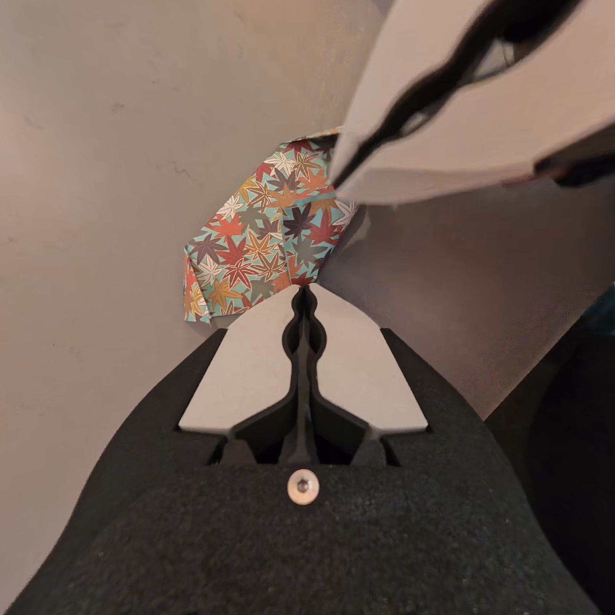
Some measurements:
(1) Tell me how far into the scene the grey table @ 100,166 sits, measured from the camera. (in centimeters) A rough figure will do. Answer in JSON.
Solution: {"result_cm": 15}
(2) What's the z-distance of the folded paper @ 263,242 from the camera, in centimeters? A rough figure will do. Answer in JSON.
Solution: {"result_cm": 15}
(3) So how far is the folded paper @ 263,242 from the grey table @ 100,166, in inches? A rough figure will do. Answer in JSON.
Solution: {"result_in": 4}
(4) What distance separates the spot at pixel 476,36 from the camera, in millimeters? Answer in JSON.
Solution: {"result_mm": 66}
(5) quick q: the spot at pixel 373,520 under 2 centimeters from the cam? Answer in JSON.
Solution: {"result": false}
